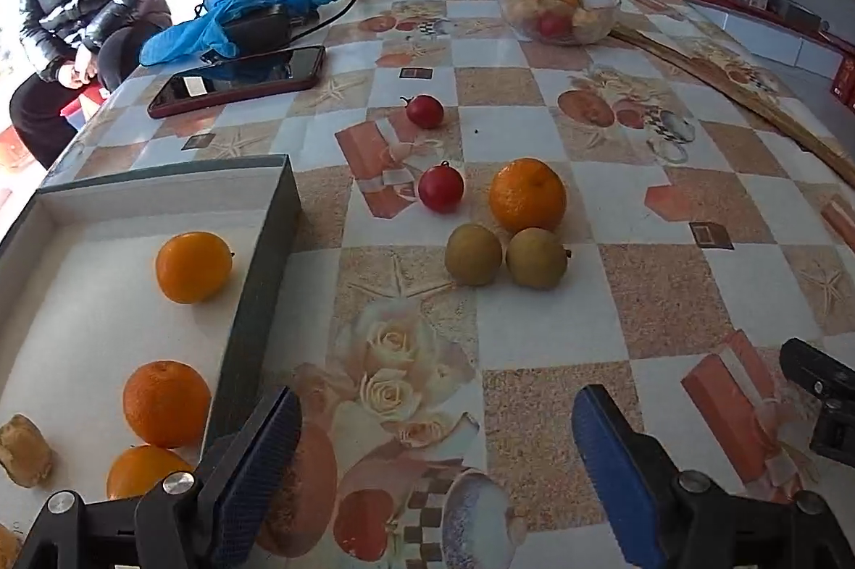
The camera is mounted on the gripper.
> Between the phone and the image centre, which has the larger pixel x-coordinate, the object or the centre?
the centre
> If the phone slid into the small red fruit at (440, 186), which way would the small red fruit at (440, 186) get knocked from the camera's view, left or right?
right
> If the robot collected items in top-down order as shown in the photo, which of the orange at (528, 196) or the phone would be collected earlier?
the phone
> Rotating the picture 90 degrees counterclockwise, which would sit farther left, the phone or the small red fruit at (440, 186)?
the phone
> If you ran a tape measure from the lens to each object, which of the orange at (528, 196) or the phone would give the larger reading?
the phone
